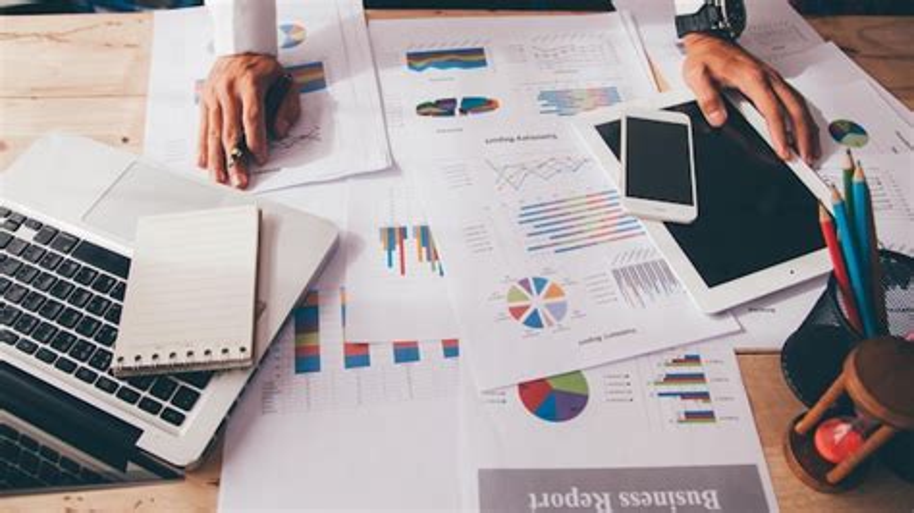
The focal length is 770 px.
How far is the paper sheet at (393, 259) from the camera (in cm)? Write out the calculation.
Opposite edges: (400, 175), (400, 341)
True span across the view ≈ 15.6 cm
Span in pixels = 341 − 175 = 166 px
Distance from the camera = focal length × true span / span in pixels = 770 × 15.6 / 166 = 72.4 cm
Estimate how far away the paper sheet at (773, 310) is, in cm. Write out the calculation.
Opposite edges: (734, 346), (827, 277)
True span across the view ≈ 10.6 cm
Span in pixels = √((827 − 734)² + (346 − 277)²) = 116 px
Distance from the camera = focal length × true span / span in pixels = 770 × 10.6 / 116 = 70.4 cm
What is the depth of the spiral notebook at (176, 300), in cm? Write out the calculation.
Opposite edges: (185, 211), (185, 372)
True span across the view ≈ 13.9 cm
Span in pixels = 372 − 211 = 161 px
Distance from the camera = focal length × true span / span in pixels = 770 × 13.9 / 161 = 66.5 cm
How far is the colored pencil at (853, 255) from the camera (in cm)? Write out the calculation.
Opposite edges: (834, 192), (873, 335)
True span across the view ≈ 11.3 cm
Span in pixels = √((873 − 834)² + (335 − 192)²) = 148 px
Distance from the camera = focal length × true span / span in pixels = 770 × 11.3 / 148 = 58.8 cm
